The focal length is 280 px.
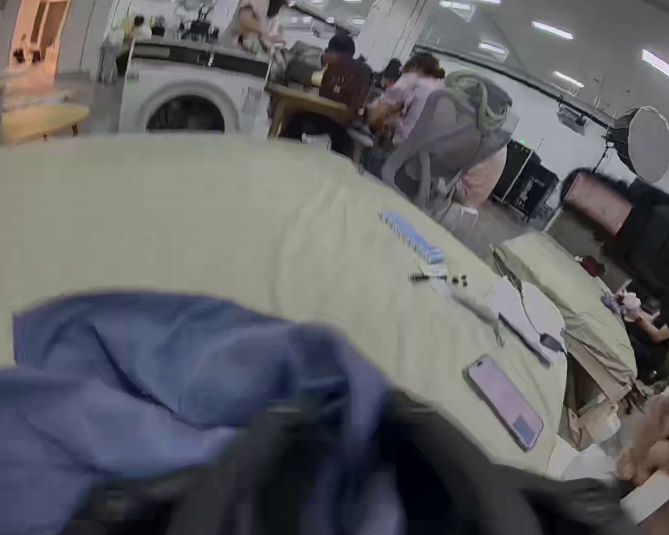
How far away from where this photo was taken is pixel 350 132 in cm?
132.8

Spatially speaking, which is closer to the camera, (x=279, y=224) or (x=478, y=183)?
(x=279, y=224)

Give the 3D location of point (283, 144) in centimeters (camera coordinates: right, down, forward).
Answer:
(-17.5, -42.0, 90.7)

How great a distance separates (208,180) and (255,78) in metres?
0.794

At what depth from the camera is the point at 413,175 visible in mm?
1252

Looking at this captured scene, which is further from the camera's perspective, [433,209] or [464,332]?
[433,209]

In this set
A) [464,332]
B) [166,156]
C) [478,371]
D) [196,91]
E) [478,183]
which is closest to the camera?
[478,371]

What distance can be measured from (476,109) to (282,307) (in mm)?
1154

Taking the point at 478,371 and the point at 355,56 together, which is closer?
the point at 478,371

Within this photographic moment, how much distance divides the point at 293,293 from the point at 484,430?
30.2 centimetres

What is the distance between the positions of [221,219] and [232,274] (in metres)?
0.133

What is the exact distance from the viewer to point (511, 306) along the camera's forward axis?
1.696 feet

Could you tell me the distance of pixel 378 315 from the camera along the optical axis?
15.30 inches

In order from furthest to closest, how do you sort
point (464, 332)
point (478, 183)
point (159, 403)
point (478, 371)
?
point (478, 183) → point (464, 332) → point (478, 371) → point (159, 403)

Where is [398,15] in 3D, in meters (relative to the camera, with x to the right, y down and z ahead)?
(1.304, -5.468, 4.476)

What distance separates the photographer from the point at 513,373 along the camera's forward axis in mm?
376

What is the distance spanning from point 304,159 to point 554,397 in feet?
2.869

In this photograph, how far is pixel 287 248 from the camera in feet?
1.435

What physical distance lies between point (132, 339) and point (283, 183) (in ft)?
1.665

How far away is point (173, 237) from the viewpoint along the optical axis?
36.4 centimetres

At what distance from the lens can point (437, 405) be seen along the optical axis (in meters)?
0.299

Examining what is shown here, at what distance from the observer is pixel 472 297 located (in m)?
0.509

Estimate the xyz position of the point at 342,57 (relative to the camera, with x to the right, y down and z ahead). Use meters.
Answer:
(0.028, -1.018, 1.141)
